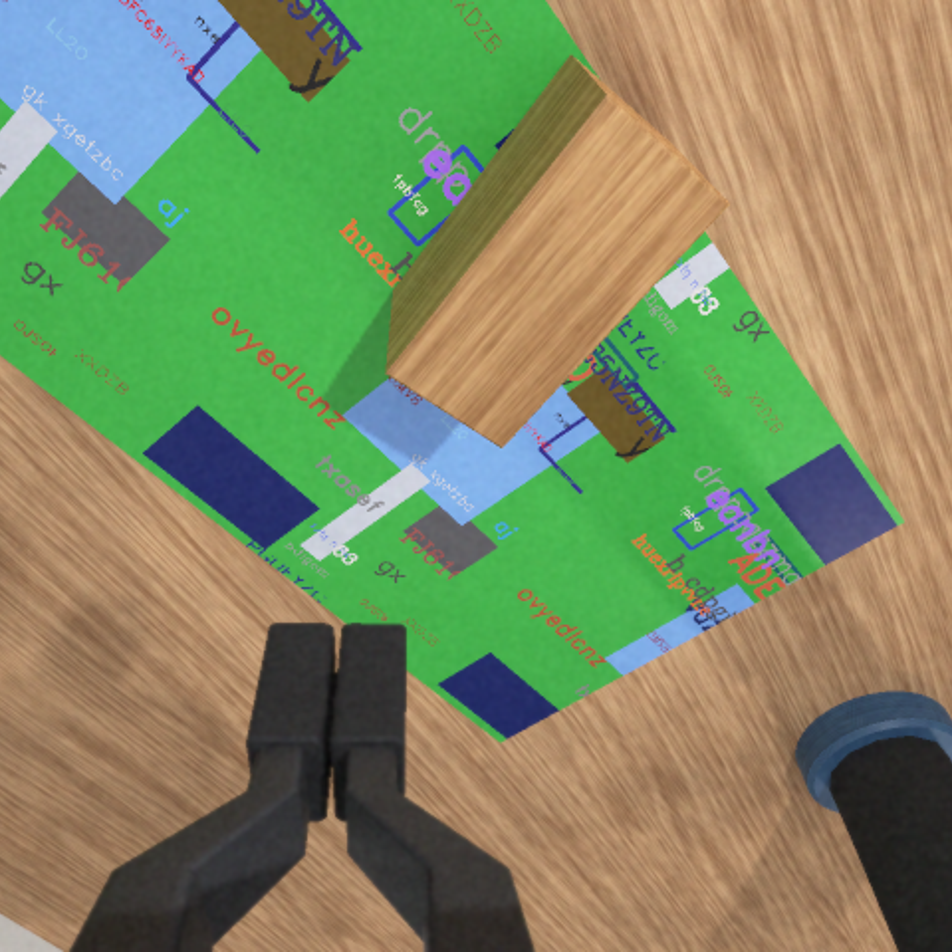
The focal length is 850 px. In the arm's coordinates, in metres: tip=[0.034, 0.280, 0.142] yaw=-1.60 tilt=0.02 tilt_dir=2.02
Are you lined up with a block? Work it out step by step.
Block: at (544, 256)
Going straight down, the gripper lands at: (392, 208)
Gap right in the image ≈ 0.049 m
Gap up in the image ≈ 0.009 m (as if seen from straight overhead; perspective puts the point's pixel below the landing spot)
Image right, in the arm's axes = (cos(yaw), sin(yaw)) = (cos(-1.60), sin(-1.60)) = (-0.029, -1.000)
Image up, in the arm's axes = (-sin(yaw), cos(yaw)) = (1.000, -0.029)
Move = gap right * image right + gap up * image up = 0.049 * (-0.029, -1.000) + 0.009 * (1.000, -0.029) = (0.008, -0.049) m
New position = tip + move = (0.034, 0.280) + (0.008, -0.049) = (0.042, 0.231) m
Length of the move = sqrt(0.008^2 + (-0.049)^2) = 0.050 m
Lined up (within 0.02 m)? 0.050 >= 0.02, so no
